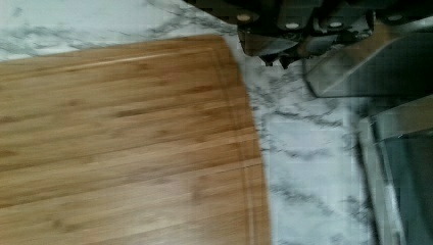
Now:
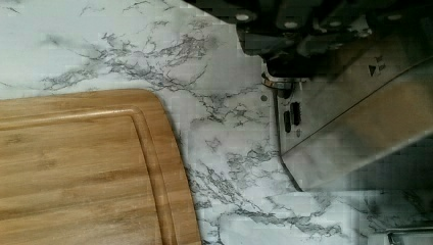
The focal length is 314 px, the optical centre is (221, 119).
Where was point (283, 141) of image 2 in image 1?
[307, 66]
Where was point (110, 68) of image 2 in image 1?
[189, 21]
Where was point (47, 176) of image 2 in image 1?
[164, 88]
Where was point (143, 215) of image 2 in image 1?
[221, 111]
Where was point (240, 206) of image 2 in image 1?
[277, 109]
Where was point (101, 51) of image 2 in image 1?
[182, 9]
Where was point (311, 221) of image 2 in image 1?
[323, 118]
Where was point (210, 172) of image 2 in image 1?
[258, 88]
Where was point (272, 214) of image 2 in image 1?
[297, 114]
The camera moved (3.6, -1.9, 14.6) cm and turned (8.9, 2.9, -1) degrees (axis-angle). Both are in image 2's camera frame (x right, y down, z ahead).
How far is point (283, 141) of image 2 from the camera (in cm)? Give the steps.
In image 1: (307, 66)
Lens distortion: small
Without the rotation = (307, 66) rotated by (-8.9, -2.9, 1) degrees = (290, 117)
Parallax in y = 117 - 141 = -24 px
Pixels from centre = 117 - 119 = -2 px
Depth = (focal length × move down - pixels from centre × move ahead) / parallax = (314 × (-1.9) - (-2) × 14.6) / (-24) = (-596.6 - (-29.2)) / (-24) = -567.4 / (-24) = 23.6 cm
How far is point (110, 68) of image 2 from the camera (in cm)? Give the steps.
In image 1: (189, 21)
Lens distortion: small
Without the rotation = (189, 21) rotated by (-8.9, -2.9, 1) degrees = (175, 71)
Parallax in x = 175 - 110 = 65 px
Pixels from centre = 175 - 221 = -46 px
Depth = (focal length × move right - pixels from centre × move ahead) / parallax = (314 × 3.6 - (-46) × 14.6) / 65 = (1130.4 - (-671.6)) / 65 = 1802 / 65 = 27.7 cm
